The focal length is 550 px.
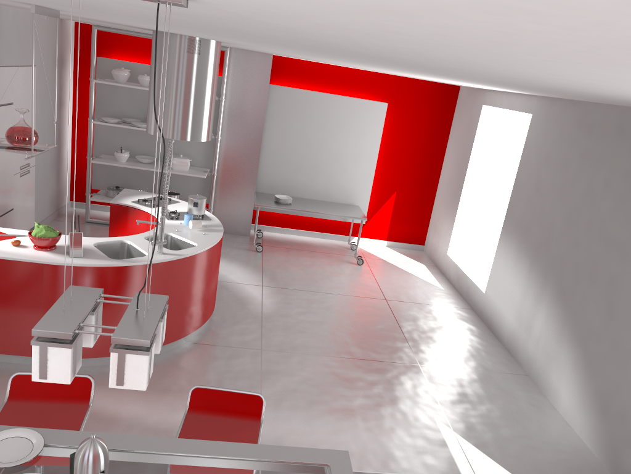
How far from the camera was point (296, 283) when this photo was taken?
6.65 m

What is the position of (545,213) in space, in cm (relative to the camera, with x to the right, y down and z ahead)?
(226, -23, 538)

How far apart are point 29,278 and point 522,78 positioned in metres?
3.52

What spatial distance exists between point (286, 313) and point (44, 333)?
443cm

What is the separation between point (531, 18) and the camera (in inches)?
31.1

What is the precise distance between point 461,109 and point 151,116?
4.64 m

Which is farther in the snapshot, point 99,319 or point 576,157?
point 576,157

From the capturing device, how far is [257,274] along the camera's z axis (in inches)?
264

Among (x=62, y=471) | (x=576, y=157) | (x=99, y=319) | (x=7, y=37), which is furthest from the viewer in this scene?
(x=7, y=37)

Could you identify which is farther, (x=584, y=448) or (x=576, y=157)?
(x=576, y=157)

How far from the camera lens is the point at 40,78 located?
21.3 feet

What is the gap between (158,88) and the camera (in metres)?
5.12

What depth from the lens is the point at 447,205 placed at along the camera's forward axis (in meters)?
8.05

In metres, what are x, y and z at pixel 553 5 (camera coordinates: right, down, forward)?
(0.29, -0.28, 0.67)

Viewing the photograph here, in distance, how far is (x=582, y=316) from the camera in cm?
460

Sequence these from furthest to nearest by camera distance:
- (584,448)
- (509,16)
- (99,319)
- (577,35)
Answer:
(584,448) → (99,319) → (577,35) → (509,16)

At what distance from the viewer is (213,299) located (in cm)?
524

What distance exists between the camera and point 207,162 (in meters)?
7.81

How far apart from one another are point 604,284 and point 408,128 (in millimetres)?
4427

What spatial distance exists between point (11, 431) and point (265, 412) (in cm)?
225

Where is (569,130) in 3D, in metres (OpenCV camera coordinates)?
(2.39, -1.00, 5.13)

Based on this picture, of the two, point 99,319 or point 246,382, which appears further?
point 246,382

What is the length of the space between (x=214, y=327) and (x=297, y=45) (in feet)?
9.82
